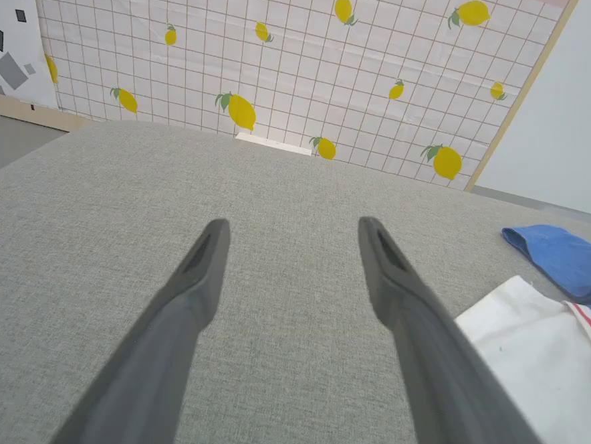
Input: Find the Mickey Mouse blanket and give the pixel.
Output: I can't answer that: there isn't a Mickey Mouse blanket in the photo.
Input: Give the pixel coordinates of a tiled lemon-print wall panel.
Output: (321, 62)
